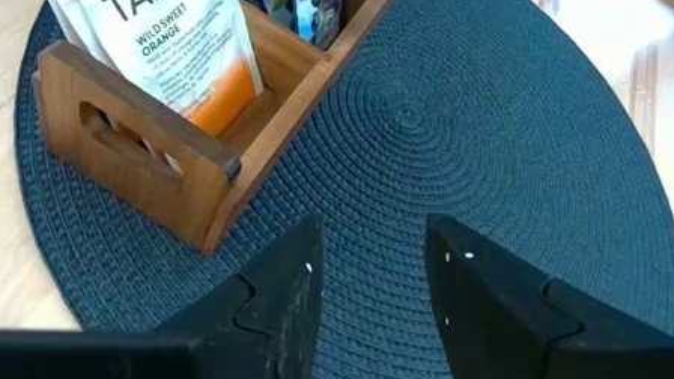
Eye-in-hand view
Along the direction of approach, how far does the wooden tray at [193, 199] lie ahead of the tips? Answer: Approximately 2.3 in.
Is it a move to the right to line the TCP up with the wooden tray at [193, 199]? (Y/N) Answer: N
